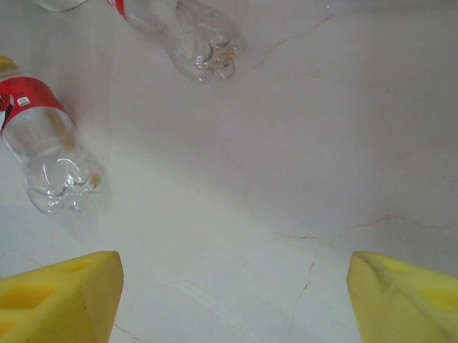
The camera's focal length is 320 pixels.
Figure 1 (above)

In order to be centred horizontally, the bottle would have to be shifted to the right.
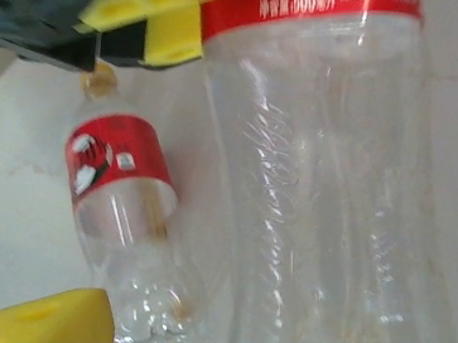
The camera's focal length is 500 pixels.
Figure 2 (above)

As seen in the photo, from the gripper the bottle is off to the left.
